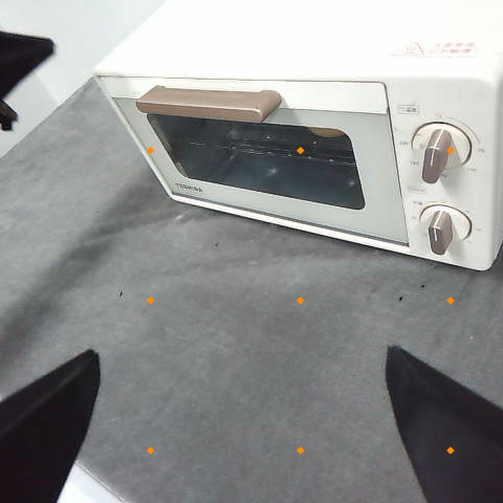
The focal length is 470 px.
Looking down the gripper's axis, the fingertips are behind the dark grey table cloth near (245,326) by 29.3 centimetres.
